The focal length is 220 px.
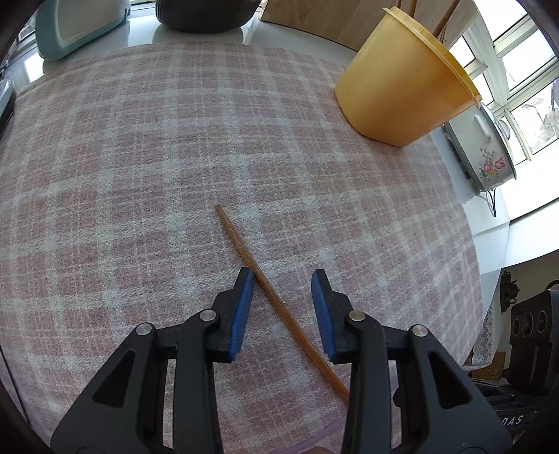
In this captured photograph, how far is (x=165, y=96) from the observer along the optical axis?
0.465 ft

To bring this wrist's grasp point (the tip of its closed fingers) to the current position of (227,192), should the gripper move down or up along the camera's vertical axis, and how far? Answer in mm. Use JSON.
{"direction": "up", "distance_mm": 53}

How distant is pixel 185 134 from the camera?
139mm

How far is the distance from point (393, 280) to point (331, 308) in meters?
0.123

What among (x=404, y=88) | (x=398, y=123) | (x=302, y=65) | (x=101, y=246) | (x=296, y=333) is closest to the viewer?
(x=101, y=246)

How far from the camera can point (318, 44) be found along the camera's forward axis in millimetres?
297

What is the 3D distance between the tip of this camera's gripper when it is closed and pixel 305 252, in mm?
28

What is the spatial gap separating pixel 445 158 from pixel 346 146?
319mm

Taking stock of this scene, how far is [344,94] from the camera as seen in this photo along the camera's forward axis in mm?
212

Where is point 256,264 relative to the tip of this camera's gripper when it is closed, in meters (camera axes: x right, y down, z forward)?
(-0.014, -0.008, 0.001)

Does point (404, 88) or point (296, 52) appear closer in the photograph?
point (404, 88)

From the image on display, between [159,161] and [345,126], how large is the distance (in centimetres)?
18.8

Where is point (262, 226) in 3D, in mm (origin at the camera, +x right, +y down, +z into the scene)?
(-12, 4, 141)

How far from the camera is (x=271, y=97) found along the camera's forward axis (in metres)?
0.185

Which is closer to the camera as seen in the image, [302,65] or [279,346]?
[279,346]

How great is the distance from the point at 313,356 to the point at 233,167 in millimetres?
143

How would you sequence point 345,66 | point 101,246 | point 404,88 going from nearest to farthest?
1. point 101,246
2. point 404,88
3. point 345,66

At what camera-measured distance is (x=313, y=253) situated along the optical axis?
0.150m

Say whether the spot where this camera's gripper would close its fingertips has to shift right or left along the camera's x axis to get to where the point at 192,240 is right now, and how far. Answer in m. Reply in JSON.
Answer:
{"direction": "left", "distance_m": 0.053}

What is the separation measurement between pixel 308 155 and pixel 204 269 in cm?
12.4

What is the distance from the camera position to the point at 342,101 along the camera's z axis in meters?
0.217

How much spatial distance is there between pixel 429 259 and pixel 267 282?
198 mm

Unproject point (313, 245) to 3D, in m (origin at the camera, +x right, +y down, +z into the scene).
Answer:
(0.023, 0.018, 0.152)

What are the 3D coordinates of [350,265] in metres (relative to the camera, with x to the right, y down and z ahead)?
(0.055, 0.035, 0.159)

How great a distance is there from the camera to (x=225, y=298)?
0.089 meters

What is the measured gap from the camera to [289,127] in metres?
0.180

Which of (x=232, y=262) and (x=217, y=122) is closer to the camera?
(x=232, y=262)
